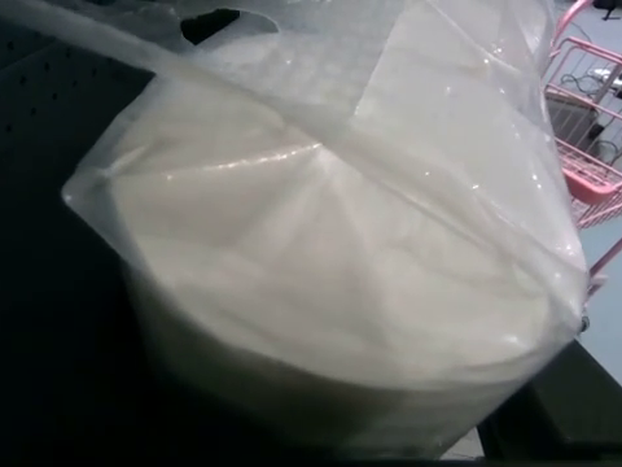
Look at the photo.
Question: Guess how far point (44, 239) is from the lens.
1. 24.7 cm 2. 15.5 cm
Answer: 1

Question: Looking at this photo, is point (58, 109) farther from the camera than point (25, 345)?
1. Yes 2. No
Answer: 1

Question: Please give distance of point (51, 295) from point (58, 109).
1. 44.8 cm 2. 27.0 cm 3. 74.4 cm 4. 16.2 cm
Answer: 4

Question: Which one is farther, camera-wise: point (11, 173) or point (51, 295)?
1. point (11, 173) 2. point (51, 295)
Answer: 1

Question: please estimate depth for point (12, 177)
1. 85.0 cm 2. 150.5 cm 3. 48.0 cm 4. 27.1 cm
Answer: 4

